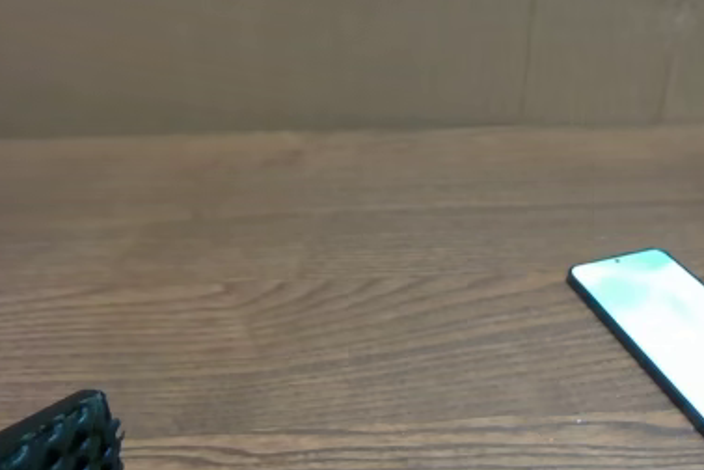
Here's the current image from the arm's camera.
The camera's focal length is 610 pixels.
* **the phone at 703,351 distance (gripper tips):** 29.3 cm.
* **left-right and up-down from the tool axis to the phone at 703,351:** 16.3 cm to the right / 14.4 cm down.
